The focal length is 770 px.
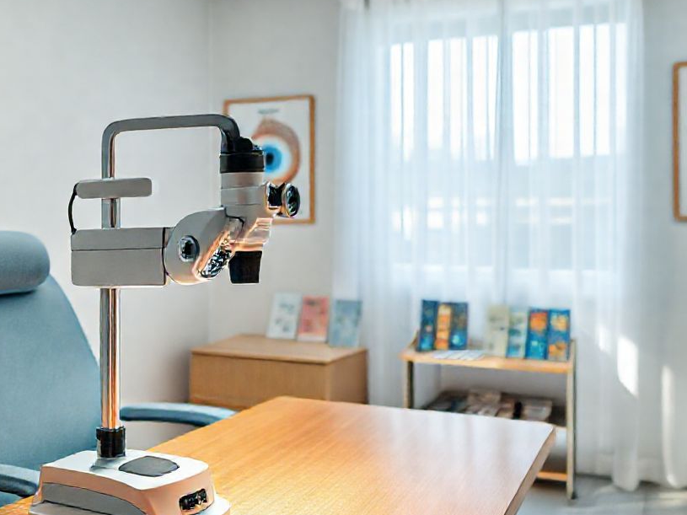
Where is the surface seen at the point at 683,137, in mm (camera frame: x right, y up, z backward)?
(1577, 556, -3617)

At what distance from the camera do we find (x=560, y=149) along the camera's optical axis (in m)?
3.76

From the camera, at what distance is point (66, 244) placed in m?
3.41

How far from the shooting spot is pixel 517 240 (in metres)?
3.85

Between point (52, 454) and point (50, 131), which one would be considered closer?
point (52, 454)

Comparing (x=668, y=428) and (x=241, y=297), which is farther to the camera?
(x=241, y=297)

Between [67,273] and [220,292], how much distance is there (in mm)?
1248

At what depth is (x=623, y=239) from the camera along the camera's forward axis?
11.9 feet

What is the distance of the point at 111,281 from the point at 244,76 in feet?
11.3

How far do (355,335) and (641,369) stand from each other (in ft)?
4.64

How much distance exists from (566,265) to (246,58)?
215 centimetres

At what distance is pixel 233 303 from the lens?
4.53 metres

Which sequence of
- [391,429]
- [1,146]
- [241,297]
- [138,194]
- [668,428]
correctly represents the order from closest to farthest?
[138,194] < [391,429] < [1,146] < [668,428] < [241,297]

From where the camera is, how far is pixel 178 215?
4196mm

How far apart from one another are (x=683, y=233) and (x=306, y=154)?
198cm

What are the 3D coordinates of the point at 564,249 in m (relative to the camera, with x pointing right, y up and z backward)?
(1.08, 0.04, -3.78)

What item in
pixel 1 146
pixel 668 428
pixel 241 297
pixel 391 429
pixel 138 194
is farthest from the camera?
pixel 241 297

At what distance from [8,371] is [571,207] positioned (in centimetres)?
269

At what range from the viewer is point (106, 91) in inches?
145

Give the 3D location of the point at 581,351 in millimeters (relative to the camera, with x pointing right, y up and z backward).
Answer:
(1157, -460, -3779)

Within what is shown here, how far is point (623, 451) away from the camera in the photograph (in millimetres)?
3661

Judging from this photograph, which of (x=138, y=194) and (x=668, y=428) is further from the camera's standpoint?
(x=668, y=428)

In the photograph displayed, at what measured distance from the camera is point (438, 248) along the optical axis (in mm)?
4001
